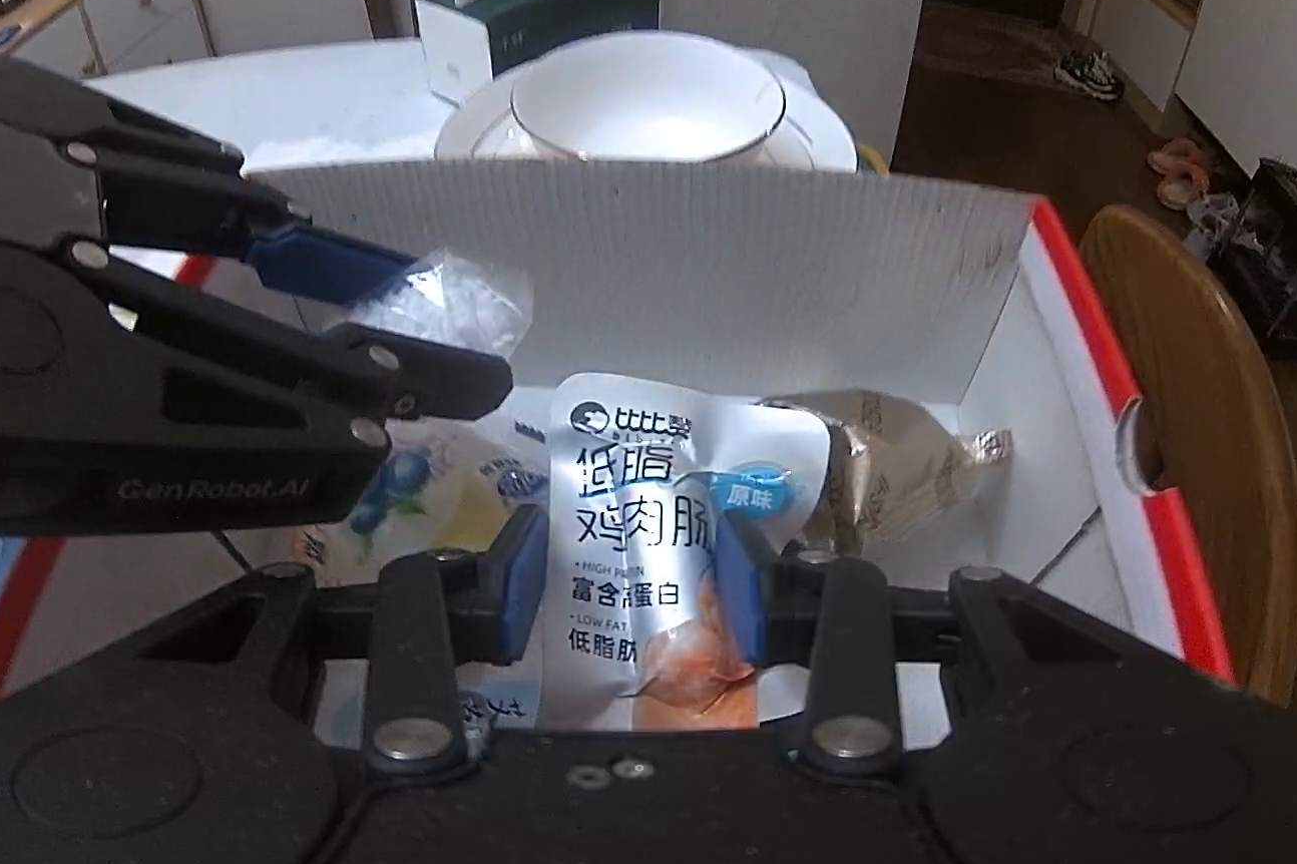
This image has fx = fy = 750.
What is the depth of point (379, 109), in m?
0.48
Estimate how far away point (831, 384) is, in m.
0.29
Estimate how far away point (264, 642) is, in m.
0.07
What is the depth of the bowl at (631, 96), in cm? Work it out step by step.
Actual size ≈ 11.8 cm
Opposite edges: (512, 92), (785, 99)
Size in the image = √((785 − 512)² + (99 − 92)²) = 273 px
Depth = focal length × actual size / size in the image = 750 × 11.8 / 273 = 32.4 cm
